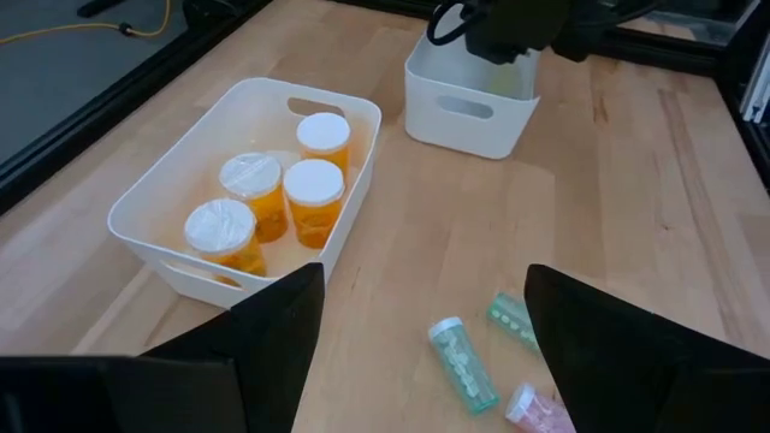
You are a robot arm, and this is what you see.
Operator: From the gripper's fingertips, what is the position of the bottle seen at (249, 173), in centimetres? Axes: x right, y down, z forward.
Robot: (-11.5, -5.4, 18.4)
